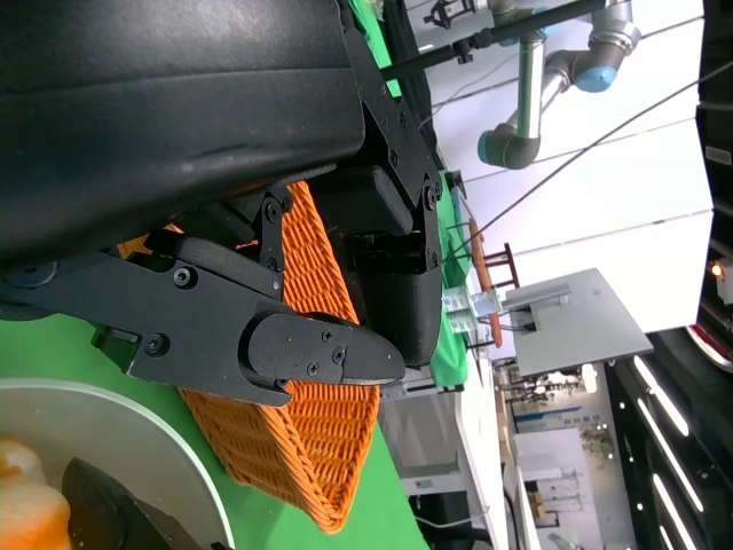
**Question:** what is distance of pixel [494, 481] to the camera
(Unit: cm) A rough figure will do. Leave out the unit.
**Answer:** 132

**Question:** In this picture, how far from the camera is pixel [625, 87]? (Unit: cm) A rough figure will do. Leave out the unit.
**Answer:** 165

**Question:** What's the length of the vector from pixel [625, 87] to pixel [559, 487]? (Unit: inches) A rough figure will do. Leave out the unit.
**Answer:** 161

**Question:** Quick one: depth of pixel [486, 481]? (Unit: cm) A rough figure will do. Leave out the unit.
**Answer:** 120

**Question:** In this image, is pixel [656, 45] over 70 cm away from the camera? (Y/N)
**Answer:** Y

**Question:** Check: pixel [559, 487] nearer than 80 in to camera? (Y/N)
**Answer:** N

